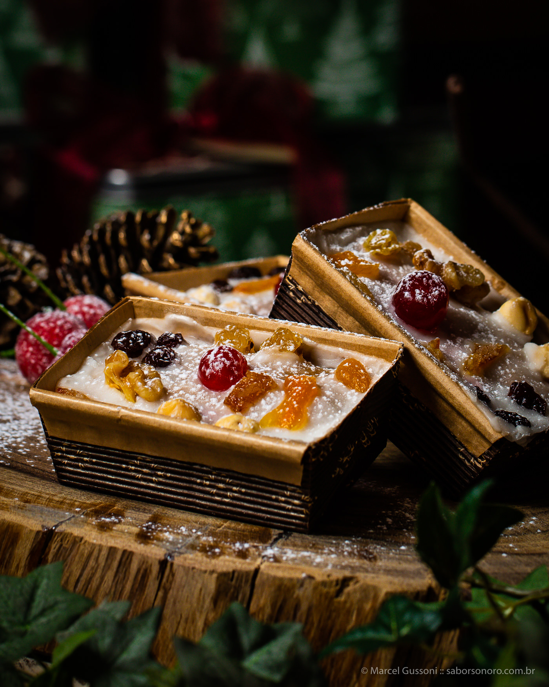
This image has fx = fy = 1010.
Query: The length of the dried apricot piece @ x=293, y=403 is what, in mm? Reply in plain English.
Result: The longest measurement of the dried apricot piece @ x=293, y=403 is around 23 mm.
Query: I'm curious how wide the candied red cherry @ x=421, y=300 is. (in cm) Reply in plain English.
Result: A grasp on the candied red cherry @ x=421, y=300 requires a jaw opening of about 2.2 cm.
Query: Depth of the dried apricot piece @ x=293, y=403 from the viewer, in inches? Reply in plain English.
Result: The estimated depth of the dried apricot piece @ x=293, y=403 from the camera is 14.4 in.
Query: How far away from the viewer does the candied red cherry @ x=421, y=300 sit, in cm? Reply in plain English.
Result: The candied red cherry @ x=421, y=300 lies at roughly 39.7 cm from the camera.
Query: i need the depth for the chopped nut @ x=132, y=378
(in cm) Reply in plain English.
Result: The z-distance from the camera to the chopped nut @ x=132, y=378 is 38.6 cm.
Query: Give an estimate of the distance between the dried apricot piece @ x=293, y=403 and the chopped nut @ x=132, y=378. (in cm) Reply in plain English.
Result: The distance separating the dried apricot piece @ x=293, y=403 and the chopped nut @ x=132, y=378 is roughly 6.5 cm.
